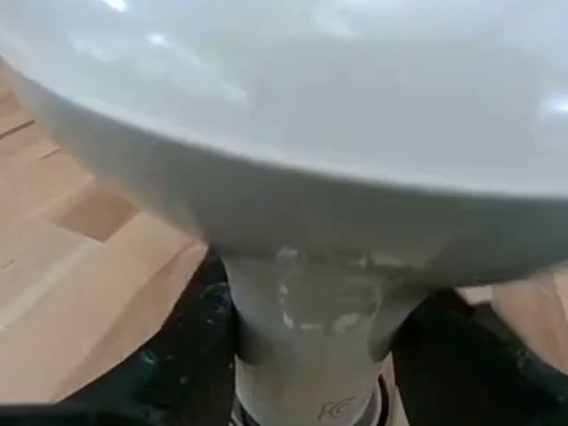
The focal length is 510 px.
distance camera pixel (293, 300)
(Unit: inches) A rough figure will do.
About 3in.
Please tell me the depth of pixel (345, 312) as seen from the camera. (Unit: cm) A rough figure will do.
About 8cm.
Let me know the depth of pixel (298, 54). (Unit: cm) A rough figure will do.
About 5cm.
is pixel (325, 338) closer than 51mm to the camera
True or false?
False.
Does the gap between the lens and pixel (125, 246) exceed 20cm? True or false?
True.
